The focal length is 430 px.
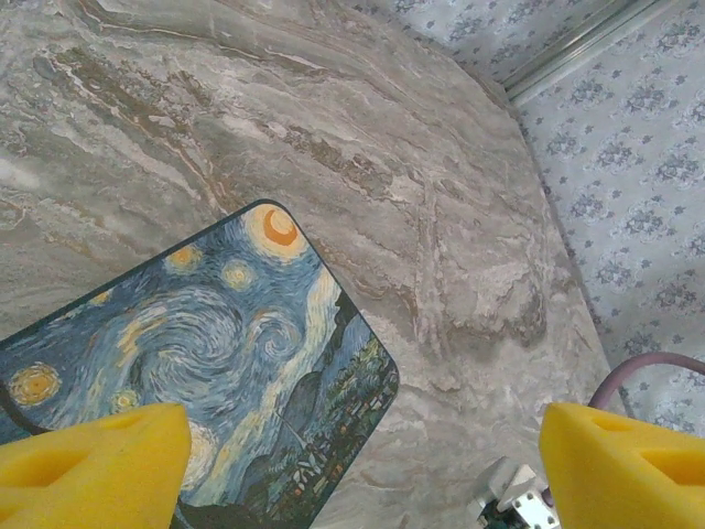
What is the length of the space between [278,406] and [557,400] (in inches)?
16.33

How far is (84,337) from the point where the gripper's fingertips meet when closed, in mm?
114

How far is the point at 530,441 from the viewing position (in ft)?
1.420

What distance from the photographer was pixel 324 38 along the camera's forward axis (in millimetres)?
437

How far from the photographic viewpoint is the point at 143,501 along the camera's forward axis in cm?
7.6

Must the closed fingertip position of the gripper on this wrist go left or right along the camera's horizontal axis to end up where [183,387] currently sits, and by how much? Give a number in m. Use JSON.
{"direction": "left", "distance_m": 0.069}

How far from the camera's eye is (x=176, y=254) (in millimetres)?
182

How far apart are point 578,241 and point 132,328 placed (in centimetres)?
71.8

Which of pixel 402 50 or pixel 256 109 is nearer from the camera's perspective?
pixel 256 109

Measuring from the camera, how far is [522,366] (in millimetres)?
472

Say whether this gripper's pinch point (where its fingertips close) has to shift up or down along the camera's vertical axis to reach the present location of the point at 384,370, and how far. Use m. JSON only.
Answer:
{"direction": "down", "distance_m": 0.023}

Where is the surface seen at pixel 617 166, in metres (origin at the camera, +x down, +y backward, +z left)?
(-0.154, -0.673, -0.408)

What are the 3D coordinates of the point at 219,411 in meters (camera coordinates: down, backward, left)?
(0.059, -0.172, 0.055)

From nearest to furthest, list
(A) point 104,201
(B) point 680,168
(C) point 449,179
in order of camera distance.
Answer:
(A) point 104,201 < (C) point 449,179 < (B) point 680,168

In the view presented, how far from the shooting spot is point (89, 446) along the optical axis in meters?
0.070

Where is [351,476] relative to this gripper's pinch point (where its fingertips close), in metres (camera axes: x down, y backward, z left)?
(0.106, -0.195, 0.005)

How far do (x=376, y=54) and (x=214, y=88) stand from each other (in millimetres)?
239

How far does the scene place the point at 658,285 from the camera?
2.087 feet

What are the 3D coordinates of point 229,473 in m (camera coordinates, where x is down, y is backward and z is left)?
(0.081, -0.167, 0.050)

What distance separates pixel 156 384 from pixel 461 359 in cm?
30.1

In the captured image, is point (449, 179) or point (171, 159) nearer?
point (171, 159)

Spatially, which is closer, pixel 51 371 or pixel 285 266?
pixel 51 371

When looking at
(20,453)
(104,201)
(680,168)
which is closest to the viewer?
(20,453)

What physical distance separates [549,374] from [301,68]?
16.79 inches

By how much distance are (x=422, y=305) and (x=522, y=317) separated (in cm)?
17.6

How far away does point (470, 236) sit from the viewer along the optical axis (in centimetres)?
49.2

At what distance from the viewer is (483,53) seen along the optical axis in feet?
2.206
